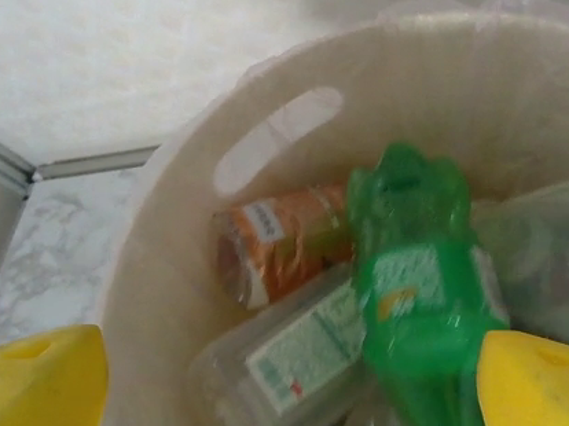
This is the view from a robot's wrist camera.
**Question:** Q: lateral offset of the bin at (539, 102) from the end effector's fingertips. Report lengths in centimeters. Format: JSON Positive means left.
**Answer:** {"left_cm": -12.0}

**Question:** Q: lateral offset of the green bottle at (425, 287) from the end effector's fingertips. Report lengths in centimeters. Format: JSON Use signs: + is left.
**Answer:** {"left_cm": -5.0}

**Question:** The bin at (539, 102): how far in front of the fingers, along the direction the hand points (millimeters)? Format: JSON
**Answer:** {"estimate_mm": 182}

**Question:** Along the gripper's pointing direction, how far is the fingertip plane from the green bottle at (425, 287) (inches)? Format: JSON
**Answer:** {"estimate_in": 3.8}

